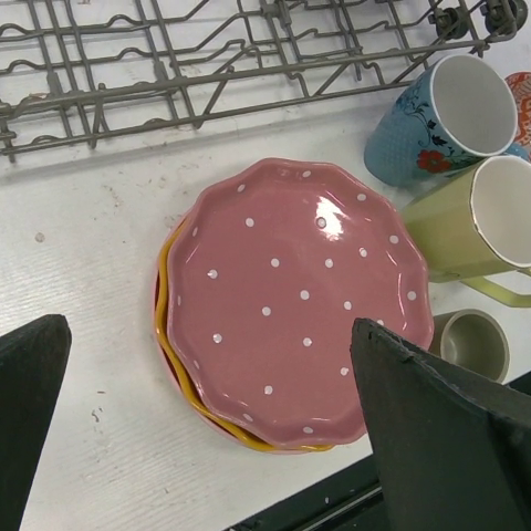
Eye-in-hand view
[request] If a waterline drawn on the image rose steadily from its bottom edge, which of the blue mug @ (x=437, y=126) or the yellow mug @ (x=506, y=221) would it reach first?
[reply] The yellow mug.
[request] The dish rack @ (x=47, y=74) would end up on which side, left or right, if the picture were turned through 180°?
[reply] Right.
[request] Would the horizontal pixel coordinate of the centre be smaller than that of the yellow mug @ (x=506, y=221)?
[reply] Yes.
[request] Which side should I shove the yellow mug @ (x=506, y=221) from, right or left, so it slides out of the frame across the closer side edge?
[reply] Left.
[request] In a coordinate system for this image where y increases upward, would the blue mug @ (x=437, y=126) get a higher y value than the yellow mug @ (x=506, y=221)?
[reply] Yes.
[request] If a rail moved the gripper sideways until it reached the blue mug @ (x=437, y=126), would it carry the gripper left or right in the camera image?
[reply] Right.
